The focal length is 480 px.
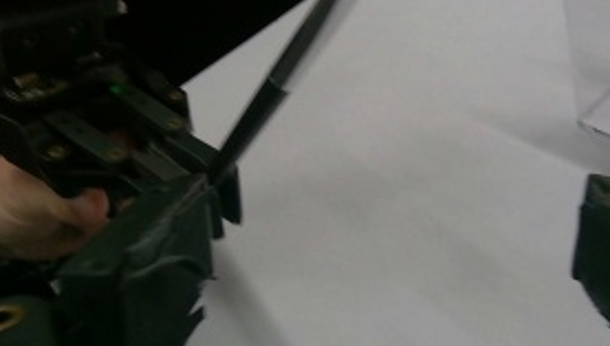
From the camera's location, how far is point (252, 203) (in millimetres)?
352

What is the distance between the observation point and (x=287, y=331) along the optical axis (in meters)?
0.264

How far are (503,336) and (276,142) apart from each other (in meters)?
0.237

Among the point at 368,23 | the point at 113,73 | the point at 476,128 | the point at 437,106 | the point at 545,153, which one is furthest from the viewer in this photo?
the point at 368,23

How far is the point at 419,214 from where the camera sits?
27.6 centimetres

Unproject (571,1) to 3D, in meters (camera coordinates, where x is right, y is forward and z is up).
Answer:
(0.123, 0.211, 0.079)

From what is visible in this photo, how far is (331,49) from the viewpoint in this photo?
452 mm

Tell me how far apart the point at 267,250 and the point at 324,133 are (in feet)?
0.348

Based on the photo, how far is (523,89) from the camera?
1.001ft

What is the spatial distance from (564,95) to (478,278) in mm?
136

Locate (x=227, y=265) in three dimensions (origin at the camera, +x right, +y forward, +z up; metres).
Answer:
(-0.050, 0.321, -0.061)

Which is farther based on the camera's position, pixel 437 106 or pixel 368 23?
pixel 368 23

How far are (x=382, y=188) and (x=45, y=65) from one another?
0.193 m

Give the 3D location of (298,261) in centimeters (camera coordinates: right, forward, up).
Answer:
(-0.3, 29.5, -5.4)

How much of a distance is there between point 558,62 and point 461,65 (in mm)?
69

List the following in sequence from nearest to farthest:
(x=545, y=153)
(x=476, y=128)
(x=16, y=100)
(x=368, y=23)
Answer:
(x=16, y=100), (x=545, y=153), (x=476, y=128), (x=368, y=23)

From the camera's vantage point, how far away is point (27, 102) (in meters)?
0.212

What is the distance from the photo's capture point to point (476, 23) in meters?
0.378

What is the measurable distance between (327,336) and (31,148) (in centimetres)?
16.1

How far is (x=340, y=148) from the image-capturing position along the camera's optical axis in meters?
0.350

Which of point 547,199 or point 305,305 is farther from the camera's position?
point 305,305

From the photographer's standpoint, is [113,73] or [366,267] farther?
[366,267]

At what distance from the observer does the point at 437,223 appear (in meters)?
0.266
